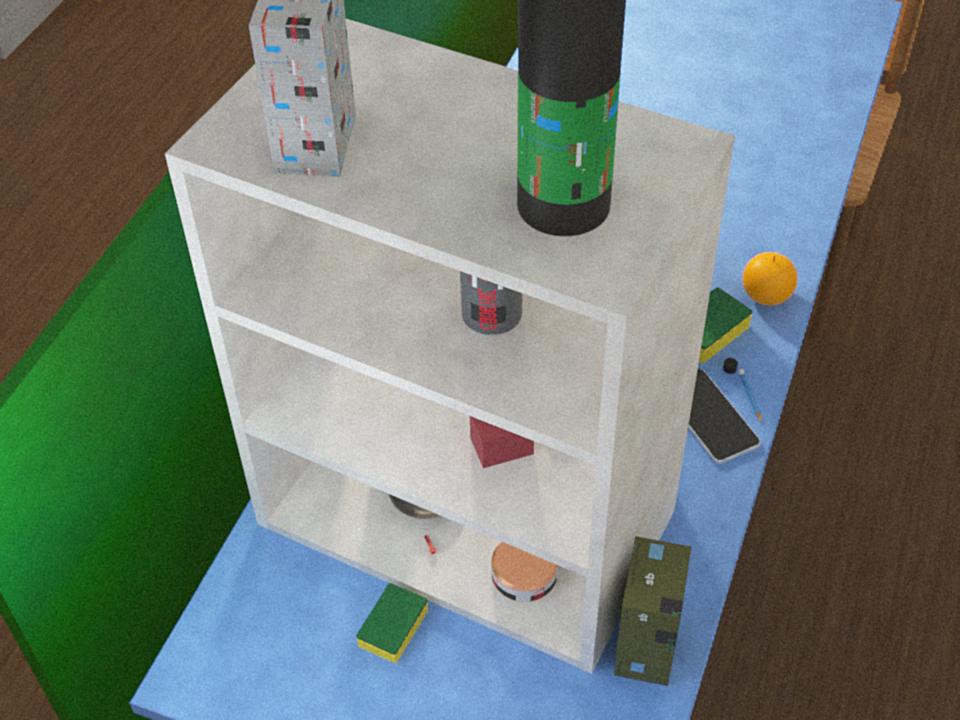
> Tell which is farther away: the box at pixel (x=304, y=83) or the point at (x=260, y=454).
The point at (x=260, y=454) is farther.
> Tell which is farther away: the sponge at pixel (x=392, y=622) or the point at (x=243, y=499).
The point at (x=243, y=499) is farther.
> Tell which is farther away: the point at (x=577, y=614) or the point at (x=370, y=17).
The point at (x=370, y=17) is farther.
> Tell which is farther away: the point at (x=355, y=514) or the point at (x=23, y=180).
The point at (x=23, y=180) is farther.
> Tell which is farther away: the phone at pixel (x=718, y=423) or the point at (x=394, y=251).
The phone at pixel (x=718, y=423) is farther.
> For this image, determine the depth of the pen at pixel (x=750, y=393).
Around 1.94 m.
